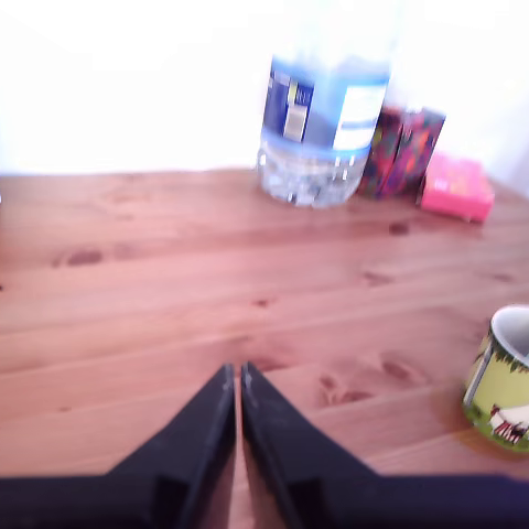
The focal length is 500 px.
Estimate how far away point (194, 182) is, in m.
0.73
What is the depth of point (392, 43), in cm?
61.2
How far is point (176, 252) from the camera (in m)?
0.56
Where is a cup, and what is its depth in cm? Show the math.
Position in the image: (517, 380)
Endpoints: (513, 304), (513, 451)
Size in the image = 451 - 304 = 147 px
True size ≈ 11.0 cm
Depth = focal length × true size / size in the image = 500 × 11.0 / 147 = 37.4 cm
